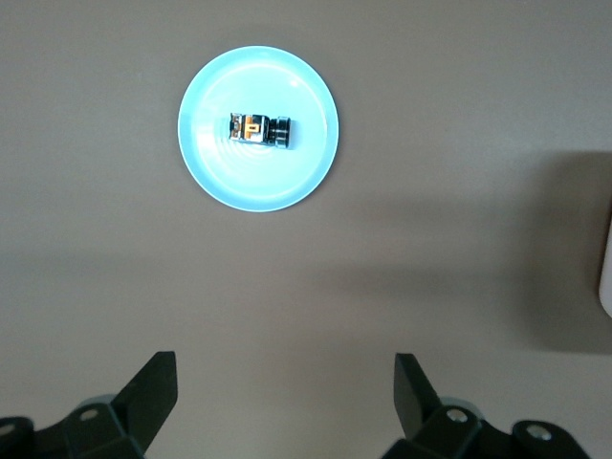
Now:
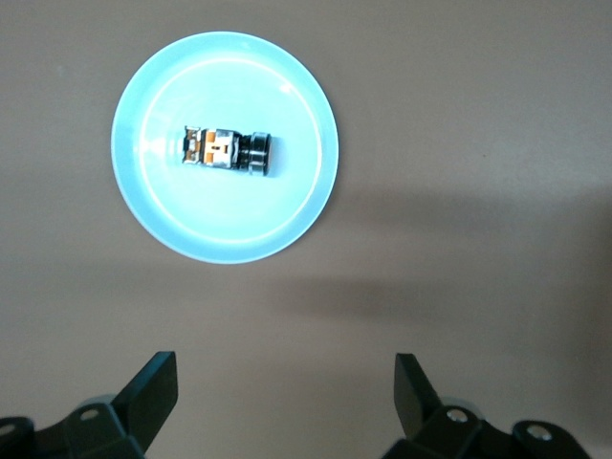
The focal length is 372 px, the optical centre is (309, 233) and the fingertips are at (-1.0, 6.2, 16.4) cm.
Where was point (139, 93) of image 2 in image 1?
[195, 91]
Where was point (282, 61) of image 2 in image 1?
[297, 65]
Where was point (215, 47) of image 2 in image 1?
[248, 57]
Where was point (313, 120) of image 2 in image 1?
[320, 108]
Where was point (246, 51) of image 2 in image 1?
[270, 59]
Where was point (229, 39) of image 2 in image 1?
[258, 51]
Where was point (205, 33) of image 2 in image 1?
[242, 48]
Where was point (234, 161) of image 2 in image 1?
[265, 137]
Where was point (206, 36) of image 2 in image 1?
[242, 50]
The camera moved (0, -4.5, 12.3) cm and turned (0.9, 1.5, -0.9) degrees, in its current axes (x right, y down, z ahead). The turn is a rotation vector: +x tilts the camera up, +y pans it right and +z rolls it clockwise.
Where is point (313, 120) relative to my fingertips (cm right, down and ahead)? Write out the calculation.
In image 1: (320, 108)
Lens distortion: small
With the camera's turn undone = (320, 108) rotated by (-0.9, -1.5, 0.9) degrees = (312, 115)
Shift in y = 115 - 120 = -5 px, too small to triangulate
Estimated depth ≈ 30.8 cm
Right of the camera = (x - centre x) * depth / focal length = (313 - 309) * 30.8 / 372 = 0.3 cm
Down from the camera = (y - centre y) * depth / focal length = (120 - 233) * 30.8 / 372 = -9.4 cm
From the fingertips = (right, down, depth) - fingertips = (0.3, -9.4, 30.8) - (-1.0, 6.2, 16.4) = (1.3, -15.6, 14.4) cm
Would the fingertips close on that exact spot? no
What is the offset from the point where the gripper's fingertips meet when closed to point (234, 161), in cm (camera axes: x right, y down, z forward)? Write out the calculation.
In image 1: (265, 137)
Lens distortion: small
With the camera's turn undone = (265, 137) rotated by (-0.9, -1.5, 0.9) degrees = (257, 142)
Shift in x = 257 - 234 = 23 px
Pixels from centre = 257 - 309 = -52 px
Depth = (focal length * move right - pixels from centre * move ahead) / shift = (372 * 0 - (-52) * 12.3) / 23 = (0 - (-639.6)) / 23 = 639.6 / 23 = 27.8 cm
Right of the camera = (x - centre x) * depth / focal length = (234 - 309) * 27.8 / 372 = -5.6 cm
Down from the camera = (y - centre y) * depth / focal length = (161 - 233) * 27.8 / 372 = -5.4 cm
From the fingertips = (right, down, depth) - fingertips = (-5.6, -5.4, 27.8) - (-1.0, 6.2, 16.4) = (-4.6, -11.6, 11.4) cm
Would the fingertips close on that exact spot? no
